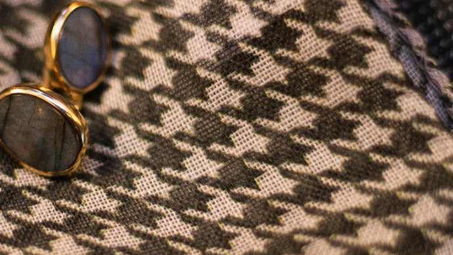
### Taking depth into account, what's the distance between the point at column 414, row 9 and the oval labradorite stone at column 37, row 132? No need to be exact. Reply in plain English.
The segment joining the point at column 414, row 9 and the oval labradorite stone at column 37, row 132 has a length of 0.06 metres.

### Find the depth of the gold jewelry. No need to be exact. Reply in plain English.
Measured from the camera, the gold jewelry is 0.16 metres away.

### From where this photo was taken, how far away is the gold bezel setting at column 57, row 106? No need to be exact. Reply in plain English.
From the viewpoint of this photo, the gold bezel setting at column 57, row 106 is 0.16 metres away.

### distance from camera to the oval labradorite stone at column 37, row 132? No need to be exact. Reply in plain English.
Looking through the camera, the oval labradorite stone at column 37, row 132 is about 0.16 metres away.

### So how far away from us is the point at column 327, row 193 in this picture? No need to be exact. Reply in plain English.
The depth at the point at column 327, row 193 is 0.15 metres.

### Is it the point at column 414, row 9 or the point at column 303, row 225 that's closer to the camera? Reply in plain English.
When the point at column 414, row 9 and the point at column 303, row 225 are compared by distance to the camera, the closer is the point at column 303, row 225.

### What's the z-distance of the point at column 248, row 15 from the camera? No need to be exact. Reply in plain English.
The point at column 248, row 15 lies at roughly 0.16 metres from the camera.

